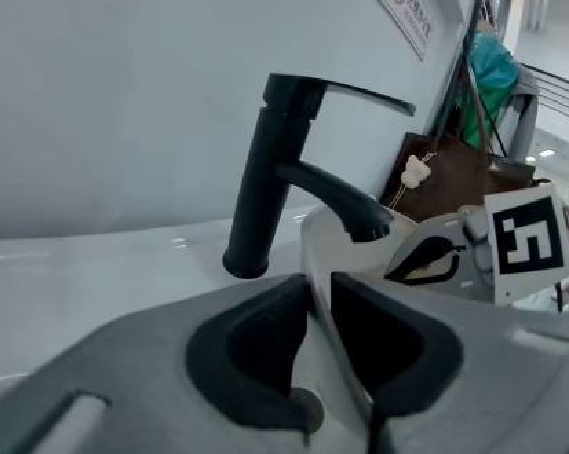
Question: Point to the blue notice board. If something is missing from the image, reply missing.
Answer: missing

Question: How far is the black faucet at x=269, y=183 away from pixel x=369, y=28 (inches)? Round it. Use a full sentence. If something is missing from the image, reply missing.
Answer: The straight-line distance between the black faucet at x=269, y=183 and pixel x=369, y=28 is 12 in.

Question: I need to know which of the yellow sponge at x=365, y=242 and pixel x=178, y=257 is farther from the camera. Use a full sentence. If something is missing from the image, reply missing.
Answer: missing

Question: How far apart, point to point, are pixel x=142, y=279 and pixel x=484, y=277 (inches)? Round it. Use a full sentence.
Answer: The distance separating pixel x=142, y=279 and pixel x=484, y=277 is roughly 12 in.

